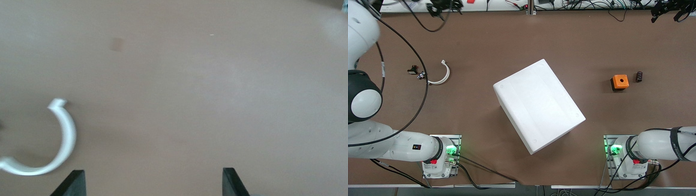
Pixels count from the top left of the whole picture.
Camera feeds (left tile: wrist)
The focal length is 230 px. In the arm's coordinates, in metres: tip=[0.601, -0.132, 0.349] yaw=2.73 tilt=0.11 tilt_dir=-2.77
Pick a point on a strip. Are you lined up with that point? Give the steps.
Strip: pixel (69, 139)
Where the gripper would land: (153, 112)
Offset right in the picture ~ -0.180 m
Offset up in the picture ~ -0.050 m
Picture right, in the arm's axes = (cos(yaw), sin(yaw)) = (cos(2.73), sin(2.73)) = (-0.916, 0.400)
Picture up, in the arm's axes = (-sin(yaw), cos(yaw)) = (-0.400, -0.916)
Move = offset right * picture right + offset up * picture up = -0.180 * (-0.916, 0.400) + (-0.050) * (-0.400, -0.916) = (0.185, -0.026) m
Goal = tip + move = (0.601, -0.132) + (0.185, -0.026) = (0.786, -0.158) m
Length of the move = sqrt(0.185**2 + (-0.026)**2) = 0.187 m
Lined up (within 0.02 m)? 0.187 >= 0.02, so no
